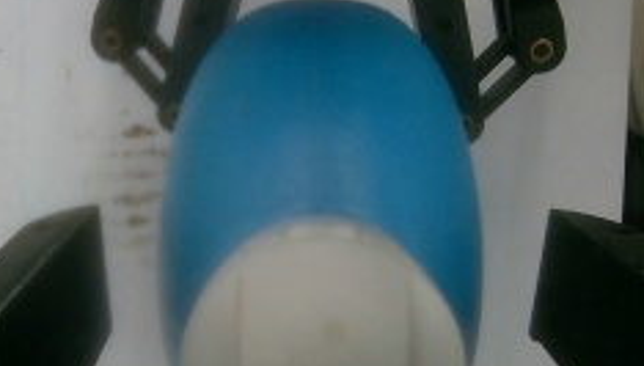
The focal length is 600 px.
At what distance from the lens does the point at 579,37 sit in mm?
303

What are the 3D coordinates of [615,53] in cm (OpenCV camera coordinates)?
(13.8, -6.1, 30.3)

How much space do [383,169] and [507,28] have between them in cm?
6.2

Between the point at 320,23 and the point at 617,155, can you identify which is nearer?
the point at 320,23

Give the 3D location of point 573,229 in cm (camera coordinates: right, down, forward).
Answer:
(4.7, 0.9, 11.7)

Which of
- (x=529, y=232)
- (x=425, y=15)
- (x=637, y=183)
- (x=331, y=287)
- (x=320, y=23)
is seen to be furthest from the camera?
(x=637, y=183)

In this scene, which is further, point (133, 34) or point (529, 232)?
point (529, 232)

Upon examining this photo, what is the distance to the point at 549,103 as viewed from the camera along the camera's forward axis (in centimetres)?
30.2

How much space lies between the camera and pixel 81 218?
111mm

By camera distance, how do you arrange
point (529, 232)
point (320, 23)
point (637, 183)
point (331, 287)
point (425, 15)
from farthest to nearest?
point (637, 183), point (529, 232), point (425, 15), point (320, 23), point (331, 287)

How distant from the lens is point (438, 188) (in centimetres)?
7.3

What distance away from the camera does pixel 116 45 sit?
125 millimetres

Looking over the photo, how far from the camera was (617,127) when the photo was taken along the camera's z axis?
0.303m

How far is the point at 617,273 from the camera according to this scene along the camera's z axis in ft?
0.345

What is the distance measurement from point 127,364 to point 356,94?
267 millimetres

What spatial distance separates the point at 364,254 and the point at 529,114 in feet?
0.874

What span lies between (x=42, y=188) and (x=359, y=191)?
27.3 cm

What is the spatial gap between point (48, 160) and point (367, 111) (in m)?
0.267

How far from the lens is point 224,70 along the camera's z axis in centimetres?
8.1

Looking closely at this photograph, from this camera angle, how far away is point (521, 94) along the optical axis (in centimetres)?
30.2

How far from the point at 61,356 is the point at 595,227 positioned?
0.328ft

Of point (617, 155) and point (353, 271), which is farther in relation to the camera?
point (617, 155)

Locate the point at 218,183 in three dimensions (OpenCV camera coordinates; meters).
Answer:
(-0.013, 0.000, 0.072)
